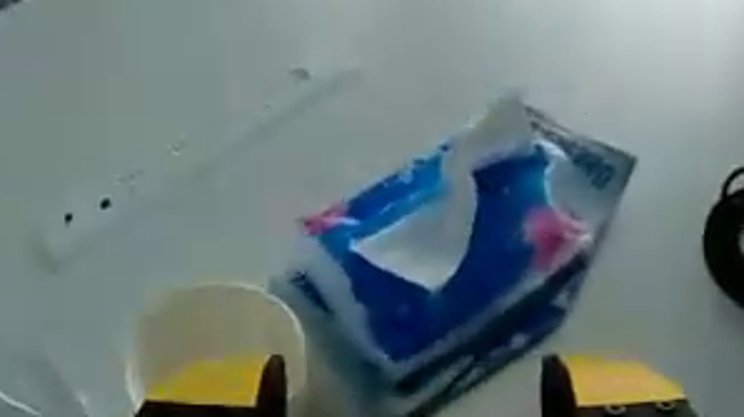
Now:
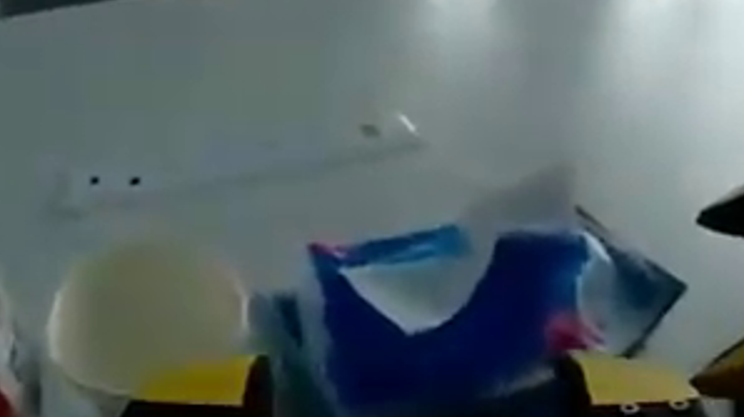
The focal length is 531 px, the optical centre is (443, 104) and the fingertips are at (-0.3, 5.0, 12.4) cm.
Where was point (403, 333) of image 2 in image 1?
[427, 290]
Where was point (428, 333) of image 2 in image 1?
[447, 282]
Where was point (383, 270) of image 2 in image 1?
[388, 234]
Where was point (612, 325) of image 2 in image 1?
[583, 212]
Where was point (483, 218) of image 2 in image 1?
[455, 155]
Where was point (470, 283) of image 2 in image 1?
[466, 224]
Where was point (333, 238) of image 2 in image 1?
[318, 205]
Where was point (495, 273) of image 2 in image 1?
[482, 205]
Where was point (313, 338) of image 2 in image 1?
[344, 309]
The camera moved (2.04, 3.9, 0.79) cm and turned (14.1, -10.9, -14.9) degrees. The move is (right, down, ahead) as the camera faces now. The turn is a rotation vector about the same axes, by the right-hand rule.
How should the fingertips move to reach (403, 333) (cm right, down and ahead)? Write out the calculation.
In image 1: (427, 290)
Lens distortion: too large to triangulate
Estimated depth ≈ 19.6 cm
Right of the camera ≈ -1.6 cm
Down from the camera ≈ 9.1 cm
From the fingertips = (right, down, depth) - fingertips = (-1.6, 9.1, 19.6) - (-0.3, 5.0, 12.4) = (-1.3, 4.1, 7.2) cm
Would closing now pinch that exact spot? no
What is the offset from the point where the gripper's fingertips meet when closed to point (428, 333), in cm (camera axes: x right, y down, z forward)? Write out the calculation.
In image 1: (447, 282)
Lens distortion: too large to triangulate
Estimated depth ≈ 19.8 cm
Right of the camera ≈ -0.6 cm
Down from the camera ≈ 9.1 cm
From the fingertips = (right, down, depth) - fingertips = (-0.6, 9.1, 19.8) - (-0.3, 5.0, 12.4) = (-0.3, 4.1, 7.4) cm
Would closing now pinch that exact spot? no
